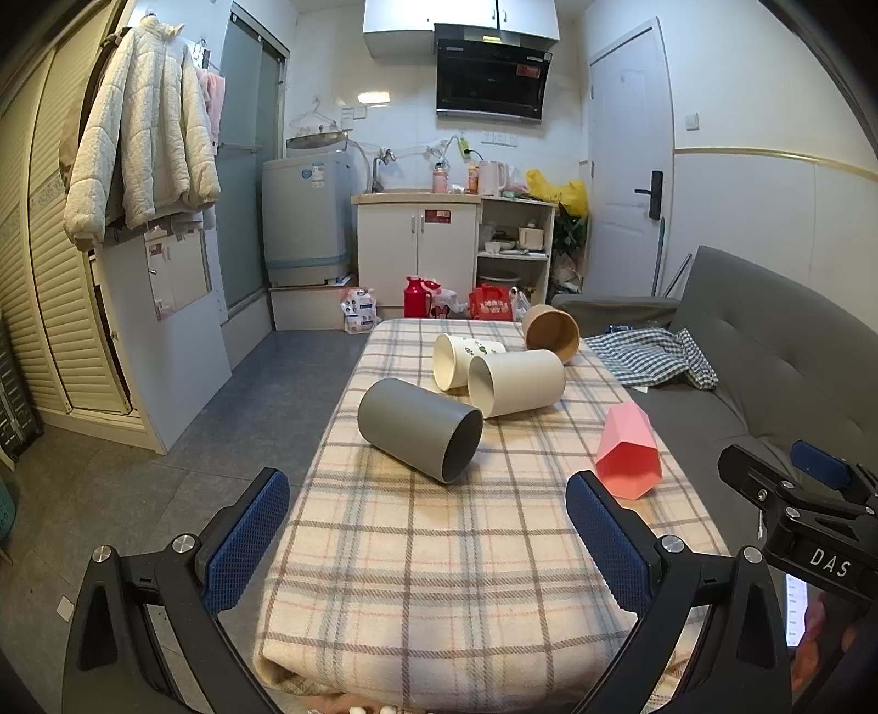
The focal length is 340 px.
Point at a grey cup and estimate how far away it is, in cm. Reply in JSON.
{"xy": [420, 429], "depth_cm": 27.7}
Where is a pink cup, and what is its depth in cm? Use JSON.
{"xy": [629, 456], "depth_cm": 25.3}
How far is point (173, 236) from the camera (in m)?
0.94
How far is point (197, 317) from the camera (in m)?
1.19
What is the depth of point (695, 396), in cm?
78.5
